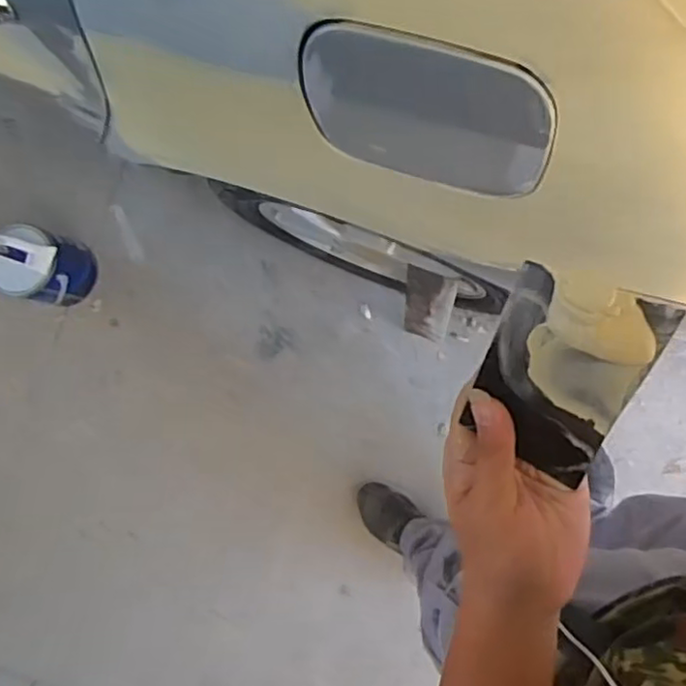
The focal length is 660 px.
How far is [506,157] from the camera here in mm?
467

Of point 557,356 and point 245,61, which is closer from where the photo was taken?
point 557,356

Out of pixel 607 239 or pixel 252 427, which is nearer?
pixel 607 239

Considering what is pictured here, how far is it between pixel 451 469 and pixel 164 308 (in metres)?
1.258

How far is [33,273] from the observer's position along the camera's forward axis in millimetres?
1313

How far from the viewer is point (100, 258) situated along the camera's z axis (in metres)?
1.452

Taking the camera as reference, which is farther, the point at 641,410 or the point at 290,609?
the point at 290,609

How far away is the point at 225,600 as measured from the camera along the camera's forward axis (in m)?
1.482

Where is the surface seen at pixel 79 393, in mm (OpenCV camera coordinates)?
(-547, 103, 1479)

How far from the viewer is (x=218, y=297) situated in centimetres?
155.0

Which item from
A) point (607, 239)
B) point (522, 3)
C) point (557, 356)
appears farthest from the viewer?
point (607, 239)

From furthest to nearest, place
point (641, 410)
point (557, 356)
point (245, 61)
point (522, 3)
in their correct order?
point (641, 410) > point (245, 61) > point (522, 3) > point (557, 356)

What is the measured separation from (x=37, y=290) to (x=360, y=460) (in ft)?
2.325

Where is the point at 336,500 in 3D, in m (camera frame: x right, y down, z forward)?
(-0.008, 0.335, 1.434)

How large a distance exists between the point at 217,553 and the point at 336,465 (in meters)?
0.333

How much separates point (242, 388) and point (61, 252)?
1.438ft

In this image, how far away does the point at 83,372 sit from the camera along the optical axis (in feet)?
4.837

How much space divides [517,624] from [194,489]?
4.109 feet

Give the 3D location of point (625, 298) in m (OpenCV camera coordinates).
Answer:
(0.124, -0.019, 0.273)

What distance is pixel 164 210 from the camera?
1479mm

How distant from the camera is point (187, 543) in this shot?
1518 mm

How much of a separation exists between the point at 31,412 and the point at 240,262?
53.0 cm

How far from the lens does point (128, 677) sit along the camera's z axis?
1.463 meters
